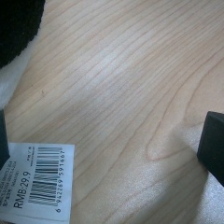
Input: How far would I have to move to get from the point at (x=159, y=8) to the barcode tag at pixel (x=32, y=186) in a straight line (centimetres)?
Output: Around 13.7 centimetres.
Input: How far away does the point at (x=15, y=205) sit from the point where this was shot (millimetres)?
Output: Close to 73 millimetres.
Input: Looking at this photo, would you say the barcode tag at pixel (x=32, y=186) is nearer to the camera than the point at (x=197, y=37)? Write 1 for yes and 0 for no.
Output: 1
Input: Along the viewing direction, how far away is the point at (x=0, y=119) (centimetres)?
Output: I'd estimate 7.2 centimetres.
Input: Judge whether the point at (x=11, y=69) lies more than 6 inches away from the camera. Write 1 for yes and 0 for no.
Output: 0
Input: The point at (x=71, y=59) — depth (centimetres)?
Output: About 11.8 centimetres from the camera.
